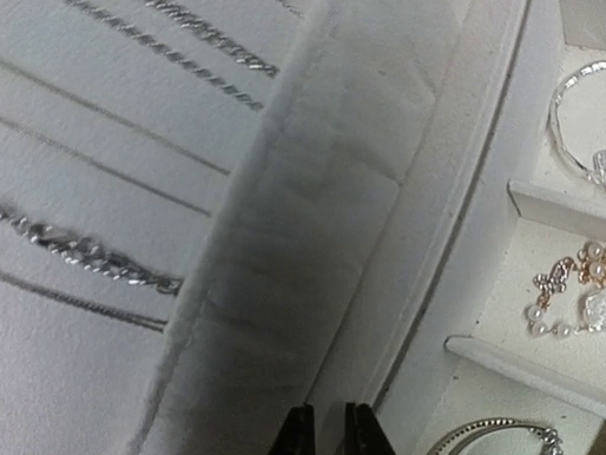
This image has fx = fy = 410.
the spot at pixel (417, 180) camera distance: 11.2 centimetres
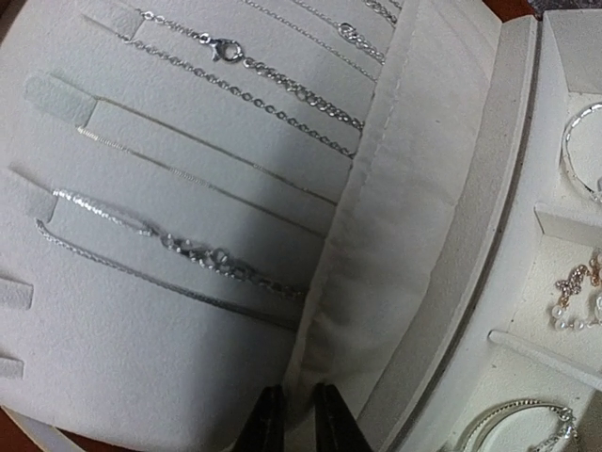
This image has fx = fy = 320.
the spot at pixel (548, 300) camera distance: 11.1 centimetres
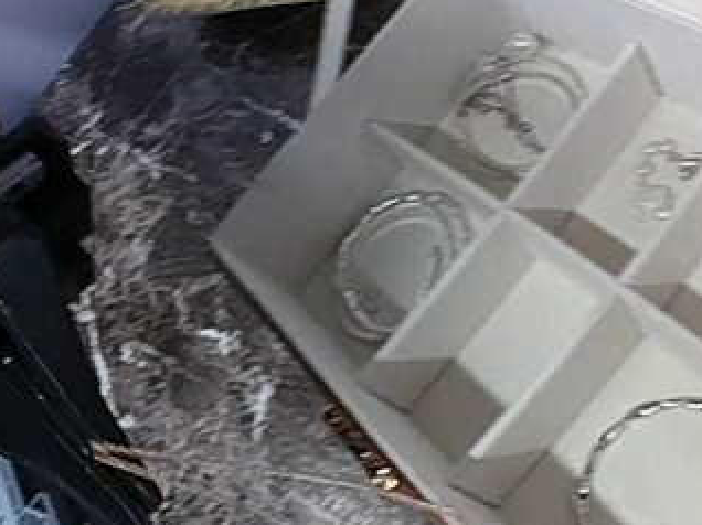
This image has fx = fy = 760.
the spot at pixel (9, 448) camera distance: 16.9 centimetres
